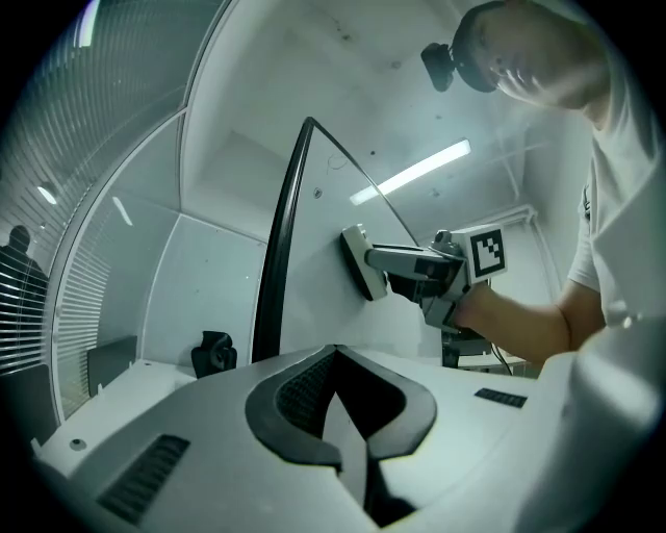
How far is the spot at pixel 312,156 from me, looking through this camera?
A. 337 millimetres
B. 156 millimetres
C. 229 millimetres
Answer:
C. 229 millimetres
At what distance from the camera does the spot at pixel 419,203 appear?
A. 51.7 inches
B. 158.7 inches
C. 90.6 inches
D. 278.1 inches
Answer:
C. 90.6 inches
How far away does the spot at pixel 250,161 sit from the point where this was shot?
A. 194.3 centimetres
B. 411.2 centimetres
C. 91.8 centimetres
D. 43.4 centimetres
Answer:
A. 194.3 centimetres
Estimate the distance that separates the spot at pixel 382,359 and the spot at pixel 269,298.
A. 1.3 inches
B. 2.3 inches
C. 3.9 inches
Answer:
C. 3.9 inches
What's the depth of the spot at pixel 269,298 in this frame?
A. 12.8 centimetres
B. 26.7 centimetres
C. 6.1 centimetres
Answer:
A. 12.8 centimetres
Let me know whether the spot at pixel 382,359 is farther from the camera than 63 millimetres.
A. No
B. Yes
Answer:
B. Yes
